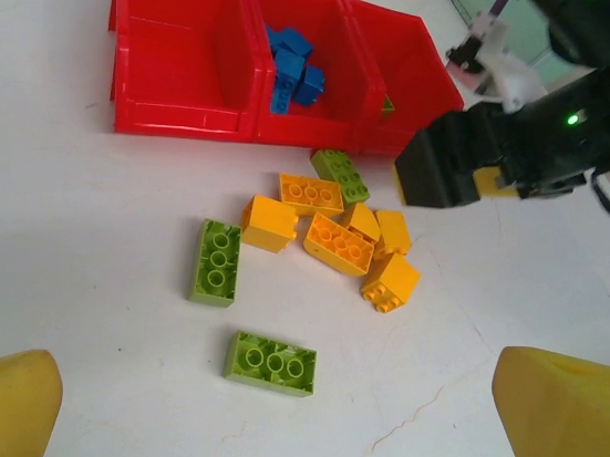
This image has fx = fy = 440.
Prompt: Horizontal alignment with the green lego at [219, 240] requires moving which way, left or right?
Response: Should be left.

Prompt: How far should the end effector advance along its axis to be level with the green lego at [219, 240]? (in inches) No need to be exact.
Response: Close to 9 inches.

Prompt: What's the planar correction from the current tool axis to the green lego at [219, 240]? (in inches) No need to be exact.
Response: It's 2 inches to the left and 4 inches down.

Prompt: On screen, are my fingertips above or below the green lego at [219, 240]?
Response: The fingertips appear below the green lego at [219, 240] in the photo.

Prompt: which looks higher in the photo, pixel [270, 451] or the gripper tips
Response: The gripper tips are higher in the photo.

